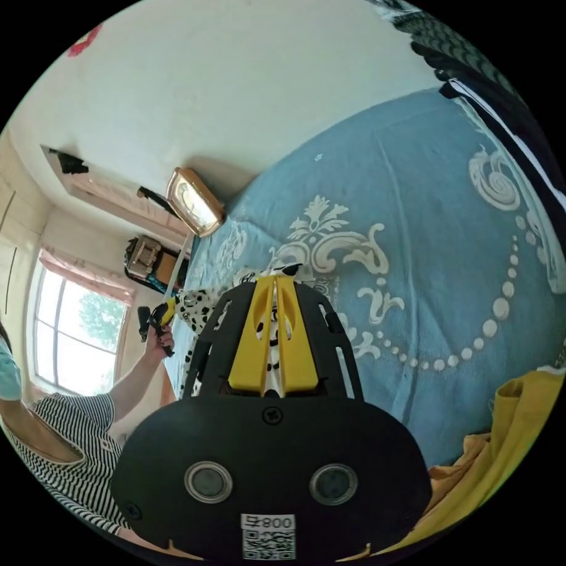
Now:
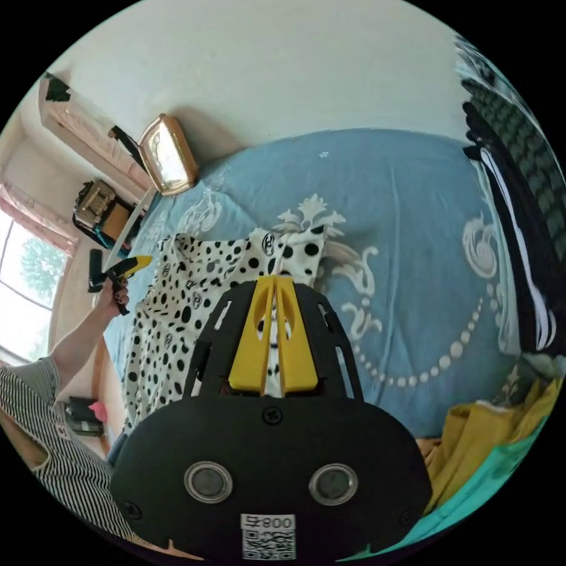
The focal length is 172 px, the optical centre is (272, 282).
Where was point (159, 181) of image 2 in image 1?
[194, 226]
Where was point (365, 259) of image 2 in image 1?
[372, 238]
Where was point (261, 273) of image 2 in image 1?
hidden
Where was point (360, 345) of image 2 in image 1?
[382, 329]
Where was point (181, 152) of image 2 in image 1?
[203, 196]
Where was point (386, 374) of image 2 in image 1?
[418, 358]
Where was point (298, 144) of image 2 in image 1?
[296, 157]
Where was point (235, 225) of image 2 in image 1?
[258, 246]
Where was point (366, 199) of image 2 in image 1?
[362, 182]
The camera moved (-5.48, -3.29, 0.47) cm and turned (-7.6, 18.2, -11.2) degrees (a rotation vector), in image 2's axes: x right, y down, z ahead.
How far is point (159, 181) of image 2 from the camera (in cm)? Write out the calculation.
Match in image 1: (194, 226)
Lens distortion: too large to triangulate
Estimated depth: about 70.7 cm
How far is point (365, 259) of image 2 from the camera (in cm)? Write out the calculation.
Match in image 1: (372, 238)
Lens distortion: too large to triangulate
Estimated depth: about 21.9 cm
